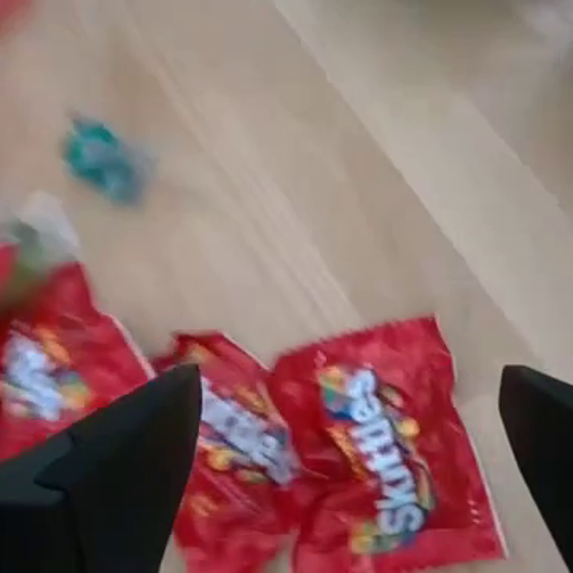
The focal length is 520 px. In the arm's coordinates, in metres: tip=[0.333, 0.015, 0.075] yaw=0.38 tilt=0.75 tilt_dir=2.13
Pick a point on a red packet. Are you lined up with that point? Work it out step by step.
Red packet: at (401, 518)
Where the gripper would land if lowered vertically: (367, 420)
Gap right in the picture ≈ 0.009 m
Gap up in the picture ≈ -0.031 m
Picture right, in the arm's axes = (cos(yaw), sin(yaw)) = (cos(0.38), sin(0.38)) = (0.929, 0.371)
Picture up, in the arm's axes = (-sin(yaw), cos(yaw)) = (-0.371, 0.929)
Move = gap right · picture right + gap up · picture up = 0.009 · (0.929, 0.371) + (-0.031) · (-0.371, 0.929) = (0.020, -0.025) m
Target = tip + move = (0.333, 0.015) + (0.020, -0.025) = (0.353, -0.010) m
Distance to move = √(0.020² + (-0.025)²) = 0.032 m
Lined up (within 0.02 m)? 0.032 ≥ 0.02, so no
